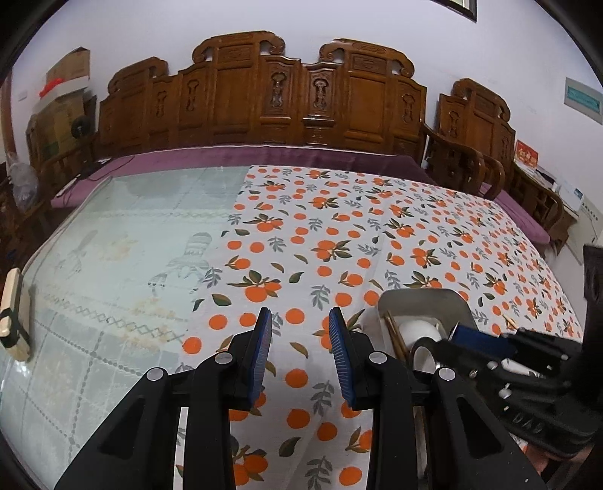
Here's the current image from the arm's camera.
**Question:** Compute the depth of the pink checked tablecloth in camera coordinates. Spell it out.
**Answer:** No pink checked tablecloth visible

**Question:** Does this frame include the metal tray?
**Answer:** Yep

